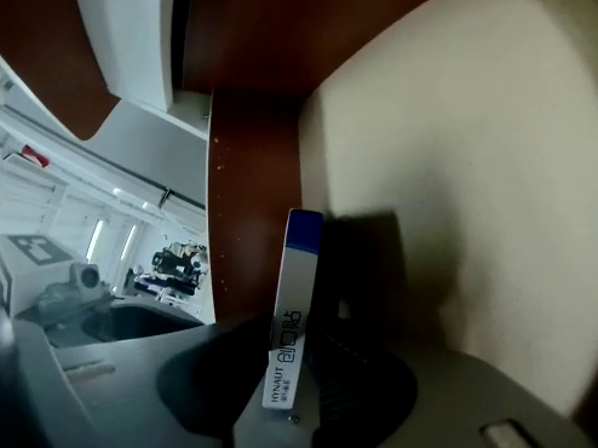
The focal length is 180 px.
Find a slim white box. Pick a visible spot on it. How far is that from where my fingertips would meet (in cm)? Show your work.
Where the fingertips would meet: at (278, 313), depth ~ 10.7 cm
Slim white box: at (299, 276), depth ~ 10.5 cm
Ahead = object depth - fingertip depth = 10.5 - 10.7 = -0.2 cm
Right of the fingertips ~ 1.3 cm
Down from the fingertips ~ -2.4 cm
Straight-line distance = sqrt(ahead**2 + right**2 + down**2) = sqrt((-0.2)**2 + 1.3**2 + (-2.4)**2) = 2.7 cm
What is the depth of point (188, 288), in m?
3.433
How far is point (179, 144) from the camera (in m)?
0.457
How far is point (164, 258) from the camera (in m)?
3.176
